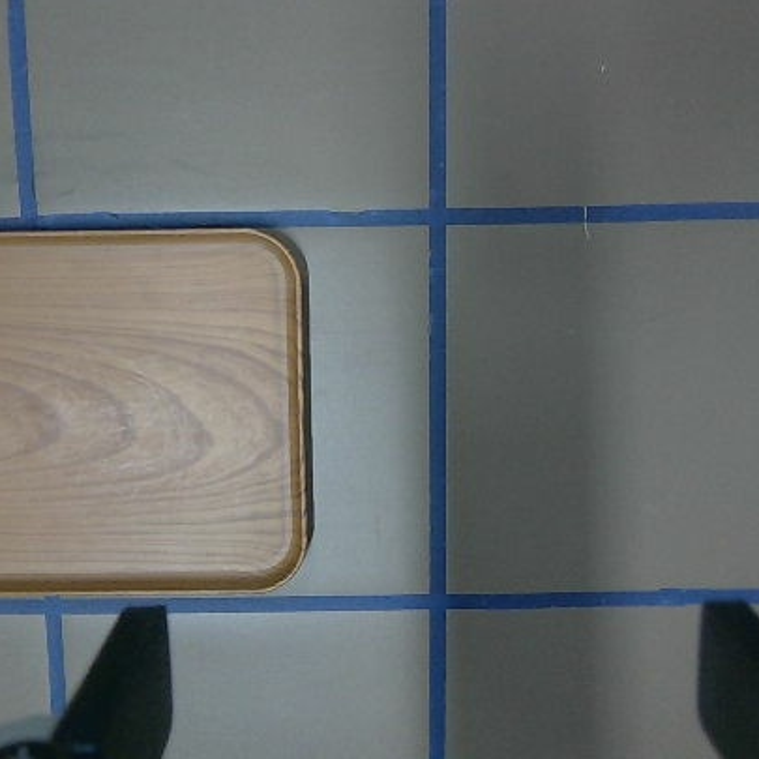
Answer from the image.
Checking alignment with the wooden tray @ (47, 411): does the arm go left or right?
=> left
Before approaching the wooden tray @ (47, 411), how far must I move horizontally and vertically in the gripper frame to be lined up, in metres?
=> 0.20 left, 0.04 down
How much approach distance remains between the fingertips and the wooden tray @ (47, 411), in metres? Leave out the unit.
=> 0.37
